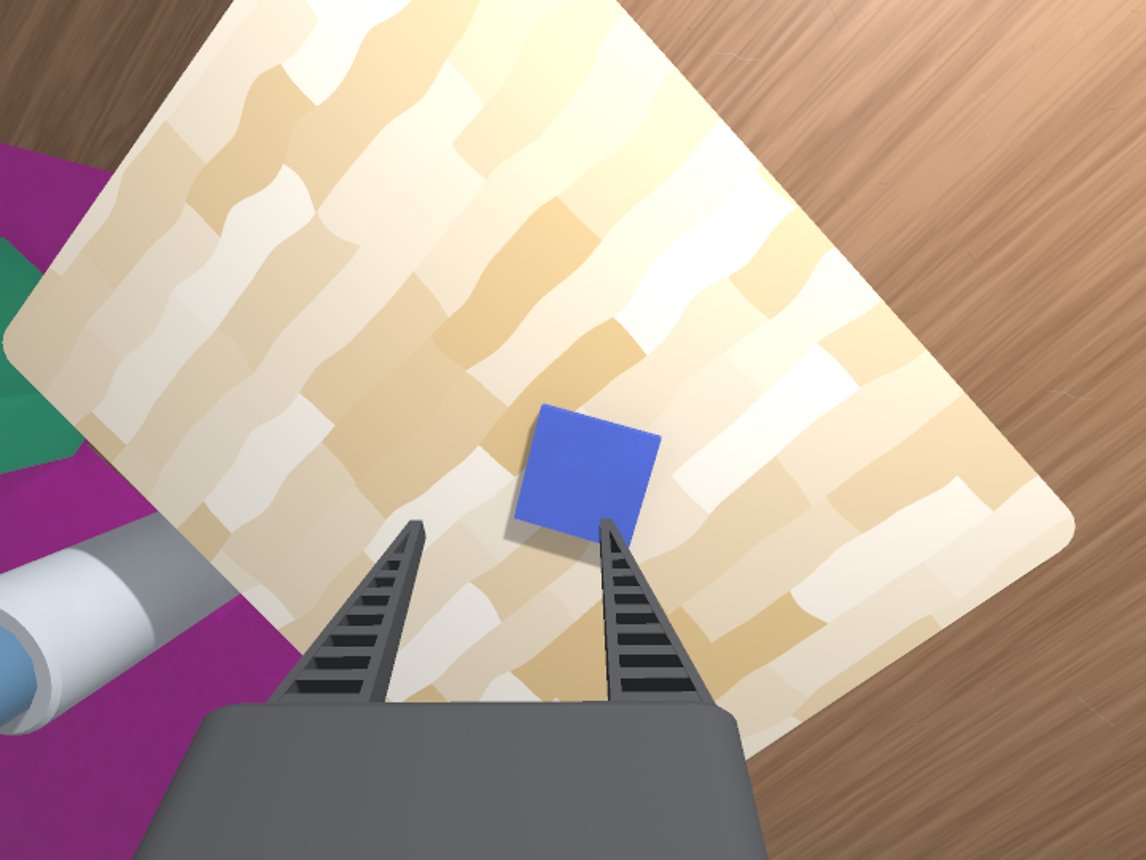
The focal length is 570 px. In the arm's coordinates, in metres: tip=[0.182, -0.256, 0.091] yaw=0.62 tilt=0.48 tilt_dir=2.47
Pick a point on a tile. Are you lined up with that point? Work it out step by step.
Tile: pixel (586, 473)
Going straight down, the gripper lands at: (573, 435)
Error right in the image ≈ 0.006 m
Error up in the image ≈ -0.018 m
Image right, in the arm's axes = (cos(yaw), sin(yaw)) = (cos(0.62), sin(0.62)) = (0.814, 0.581)
Image up, in the arm's axes = (-sin(yaw), cos(yaw)) = (-0.581, 0.814)
Move = error right × image right + error up × image up = 0.006 × (0.814, 0.581) + (-0.018) × (-0.581, 0.814) = (0.015, -0.011) m
Goal = tip + move = (0.182, -0.256) + (0.015, -0.011) = (0.197, -0.267) m
Distance to move = √(0.015² + (-0.011)²) = 0.019 m
Lined up (within 0.02 m)? 0.019 < 0.02, so yes
